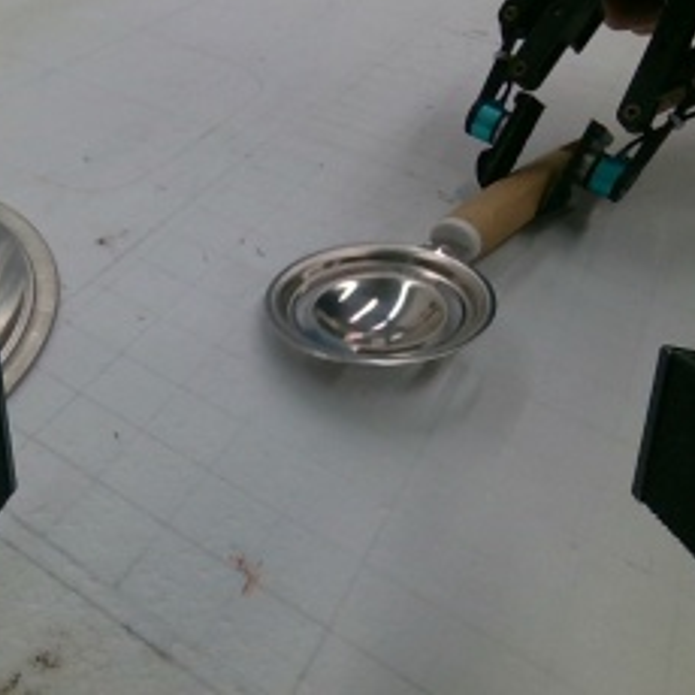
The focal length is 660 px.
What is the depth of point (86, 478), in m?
0.174
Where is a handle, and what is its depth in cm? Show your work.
Position in the image: (491, 216)
Edges: (492, 183), (524, 223)
Size in pixels = sqrt((524 - 492)^2 + (223 - 183)^2) = 51 px
Actual size ≈ 2.0 cm
Distance = focal length * actual size / size in pixels = 660 * 2.0 / 51 = 25.9 cm
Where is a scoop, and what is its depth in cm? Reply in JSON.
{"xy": [370, 303], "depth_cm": 22.4}
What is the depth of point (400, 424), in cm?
19.6
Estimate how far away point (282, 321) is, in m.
0.214
